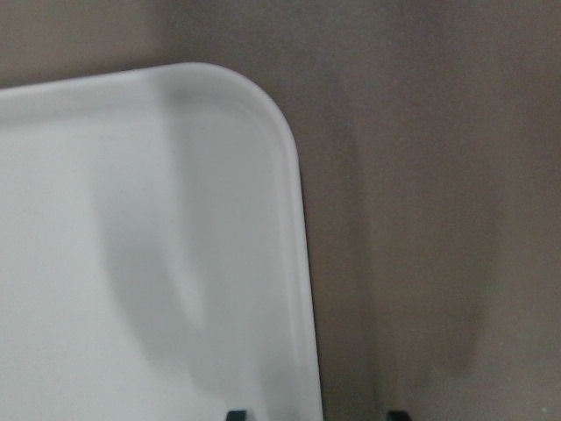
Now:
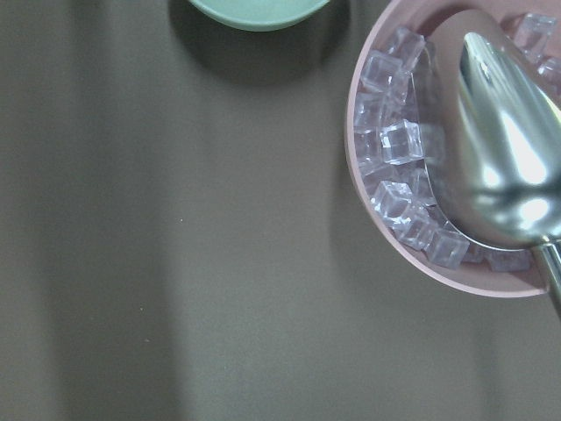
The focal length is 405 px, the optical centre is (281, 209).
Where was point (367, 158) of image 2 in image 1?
out of view
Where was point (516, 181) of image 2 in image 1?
out of view
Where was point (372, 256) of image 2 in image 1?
out of view
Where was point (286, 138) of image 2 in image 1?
out of view
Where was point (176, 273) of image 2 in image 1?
out of view
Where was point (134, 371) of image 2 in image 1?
out of view
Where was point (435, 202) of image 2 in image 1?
out of view
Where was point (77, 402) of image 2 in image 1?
out of view
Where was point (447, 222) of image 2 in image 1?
out of view
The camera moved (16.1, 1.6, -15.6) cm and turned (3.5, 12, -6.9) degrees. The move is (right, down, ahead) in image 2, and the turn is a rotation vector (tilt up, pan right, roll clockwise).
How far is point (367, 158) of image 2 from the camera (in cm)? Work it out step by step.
Match in image 1: out of view, so can't triangulate
Estimated depth ~ 26.1 cm
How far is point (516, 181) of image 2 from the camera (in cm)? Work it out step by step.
Match in image 1: out of view, so can't triangulate
Estimated depth ~ 23.4 cm
